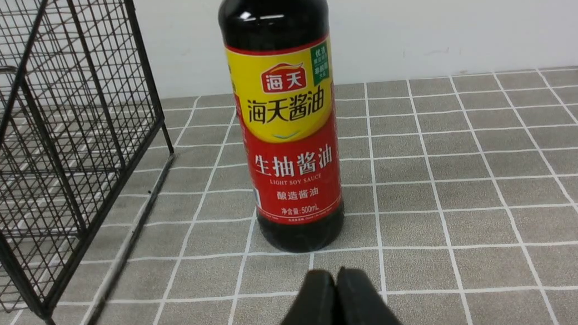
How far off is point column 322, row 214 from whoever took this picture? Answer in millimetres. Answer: Maybe 349 millimeters.
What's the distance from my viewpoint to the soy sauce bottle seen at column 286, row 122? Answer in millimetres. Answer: About 294 millimeters.
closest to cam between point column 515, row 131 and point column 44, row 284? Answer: Point column 44, row 284, it seems.
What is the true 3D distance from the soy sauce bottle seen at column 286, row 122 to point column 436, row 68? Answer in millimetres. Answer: Roughly 364 millimeters.
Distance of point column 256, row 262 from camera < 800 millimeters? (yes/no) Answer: yes
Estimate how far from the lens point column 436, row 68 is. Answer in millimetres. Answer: It's about 599 millimeters away.
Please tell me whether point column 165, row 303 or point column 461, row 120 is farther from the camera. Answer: Point column 461, row 120 sits farther back.
